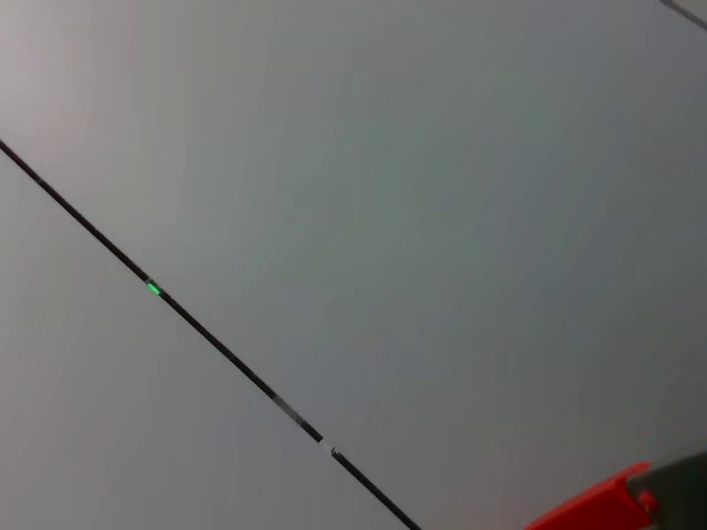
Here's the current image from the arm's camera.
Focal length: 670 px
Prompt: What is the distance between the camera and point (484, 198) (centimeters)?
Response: about 44.0 centimeters

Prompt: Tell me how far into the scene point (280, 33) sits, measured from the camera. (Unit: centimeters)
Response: about 48.1 centimeters

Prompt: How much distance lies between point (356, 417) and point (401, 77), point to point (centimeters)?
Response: about 23.2 centimeters

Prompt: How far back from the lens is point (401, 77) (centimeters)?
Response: about 46.6 centimeters

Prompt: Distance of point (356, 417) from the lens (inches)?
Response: about 16.2 inches

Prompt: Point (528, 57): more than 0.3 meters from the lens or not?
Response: yes

